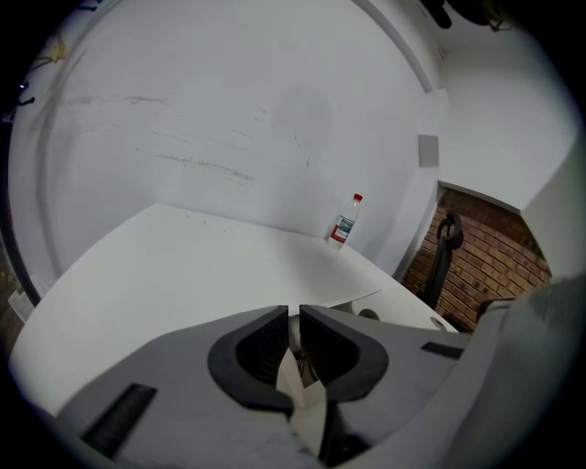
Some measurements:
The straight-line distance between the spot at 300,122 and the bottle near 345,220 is 15.1 in.
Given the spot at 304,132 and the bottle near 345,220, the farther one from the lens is the bottle near 345,220.
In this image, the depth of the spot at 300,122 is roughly 15.3 in.
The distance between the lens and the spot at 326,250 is 19.6 in.
